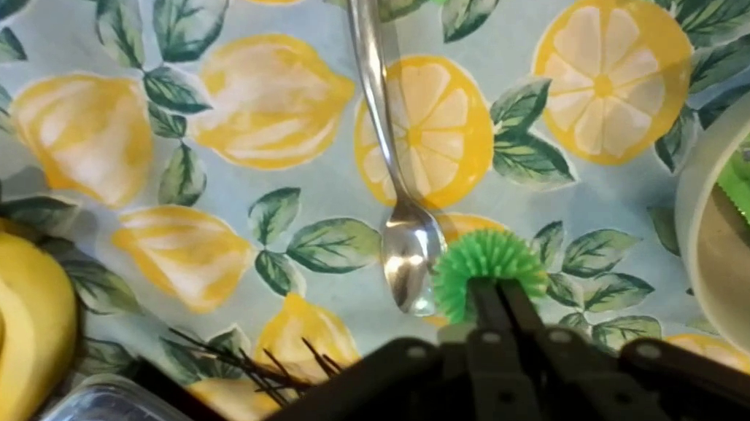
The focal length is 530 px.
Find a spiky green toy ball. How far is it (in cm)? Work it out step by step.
Pixel: (488, 253)
Opposite edges: (433, 287), (536, 255)
Apparent size = sqrt((536 - 433)**2 + (287 - 255)**2) = 108 px
Physical size ~ 3.7 cm
Distance = focal length * physical size / apparent size = 530 * 3.7 / 108 = 18.2 cm
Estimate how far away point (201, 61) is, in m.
0.269
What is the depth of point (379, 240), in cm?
30.2
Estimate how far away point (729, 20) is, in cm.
24.9
